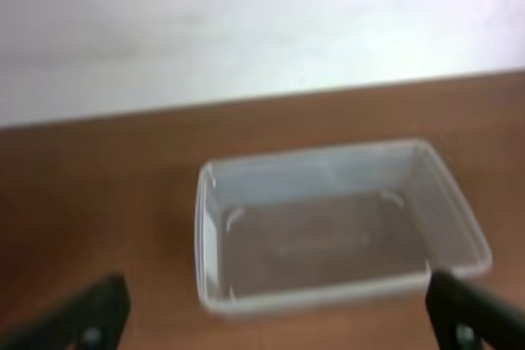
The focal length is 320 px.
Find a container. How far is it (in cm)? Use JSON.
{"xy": [332, 223], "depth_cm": 47.1}
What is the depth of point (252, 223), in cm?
47.1
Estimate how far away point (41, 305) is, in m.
0.401
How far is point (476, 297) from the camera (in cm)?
7.4
